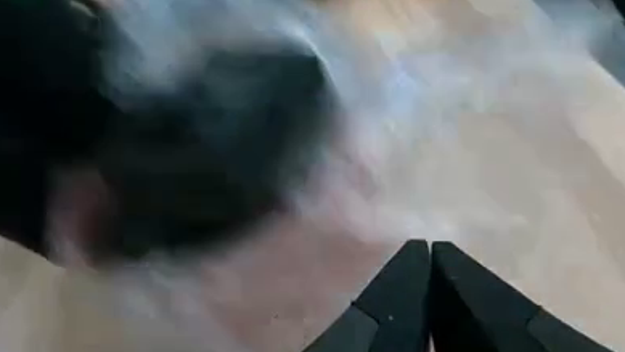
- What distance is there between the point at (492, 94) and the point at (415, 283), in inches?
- Straight line: 9.6 in.
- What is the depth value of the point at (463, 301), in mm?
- It's 75 mm away.
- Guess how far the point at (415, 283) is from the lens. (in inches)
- About 3.2 in.
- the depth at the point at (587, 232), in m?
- It's about 0.222 m away.
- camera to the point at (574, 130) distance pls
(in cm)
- About 26.0 cm from the camera.
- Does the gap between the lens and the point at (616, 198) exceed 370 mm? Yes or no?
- No
